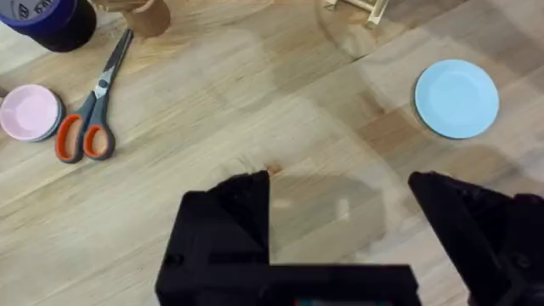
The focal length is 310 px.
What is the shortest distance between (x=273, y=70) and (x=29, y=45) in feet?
1.20

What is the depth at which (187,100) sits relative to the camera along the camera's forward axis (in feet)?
1.45

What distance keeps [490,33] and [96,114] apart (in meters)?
0.58

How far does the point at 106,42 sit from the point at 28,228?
0.28 meters

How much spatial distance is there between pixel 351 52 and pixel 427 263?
0.31 metres

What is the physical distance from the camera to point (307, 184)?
0.42m

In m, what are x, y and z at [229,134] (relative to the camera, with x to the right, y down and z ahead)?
(-0.056, -0.030, 0.434)

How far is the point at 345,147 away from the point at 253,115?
0.14 m

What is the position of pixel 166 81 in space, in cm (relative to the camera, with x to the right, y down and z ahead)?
(-15.0, -10.8, 44.8)

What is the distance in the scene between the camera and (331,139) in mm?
431

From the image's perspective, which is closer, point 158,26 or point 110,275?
point 110,275

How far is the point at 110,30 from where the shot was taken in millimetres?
462

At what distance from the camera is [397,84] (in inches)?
17.43

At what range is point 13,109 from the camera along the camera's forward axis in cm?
43.1

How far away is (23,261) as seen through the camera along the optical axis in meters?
0.41

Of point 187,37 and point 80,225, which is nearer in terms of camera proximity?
point 80,225

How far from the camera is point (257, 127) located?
0.43 m

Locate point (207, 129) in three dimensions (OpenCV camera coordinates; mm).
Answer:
(-87, -37, 436)

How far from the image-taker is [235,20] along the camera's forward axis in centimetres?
46.2

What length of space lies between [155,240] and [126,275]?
57 millimetres
